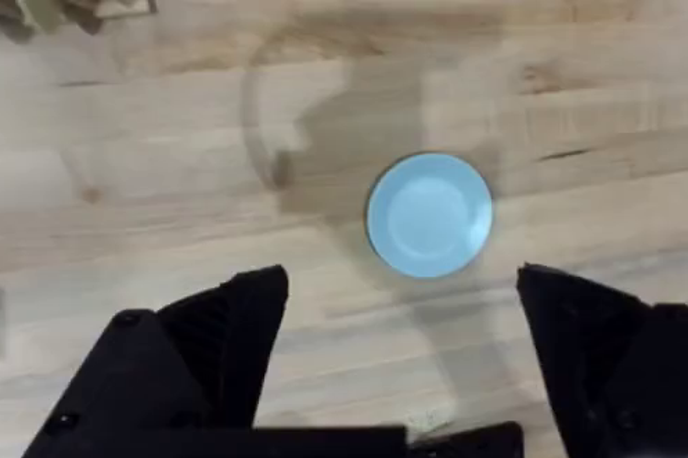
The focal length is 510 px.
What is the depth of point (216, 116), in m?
0.404
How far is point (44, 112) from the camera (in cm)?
38.0
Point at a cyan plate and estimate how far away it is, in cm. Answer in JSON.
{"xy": [429, 206], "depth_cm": 45.2}
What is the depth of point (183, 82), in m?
0.394
